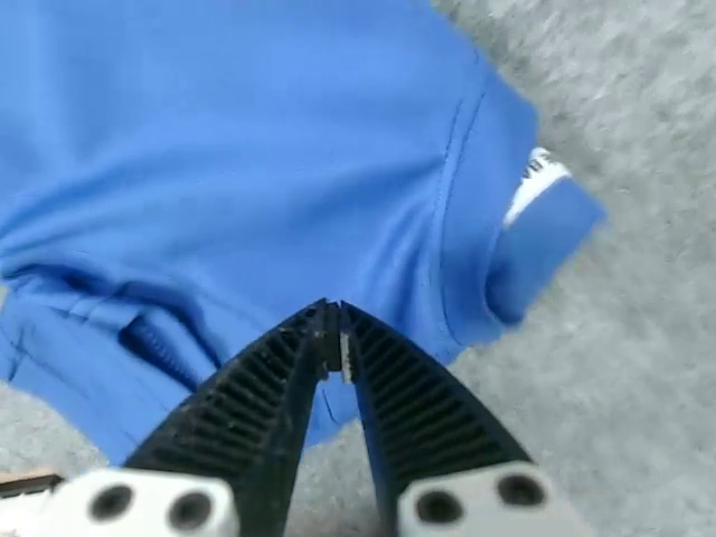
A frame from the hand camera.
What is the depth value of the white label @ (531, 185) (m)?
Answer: 0.151m.
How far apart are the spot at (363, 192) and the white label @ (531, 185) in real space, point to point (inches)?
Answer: 2.0in.
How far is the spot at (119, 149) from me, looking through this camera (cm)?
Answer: 16.3cm.
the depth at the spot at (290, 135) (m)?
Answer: 0.156m.
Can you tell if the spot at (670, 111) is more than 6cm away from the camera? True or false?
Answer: True.
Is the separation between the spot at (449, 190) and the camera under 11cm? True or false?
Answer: False.
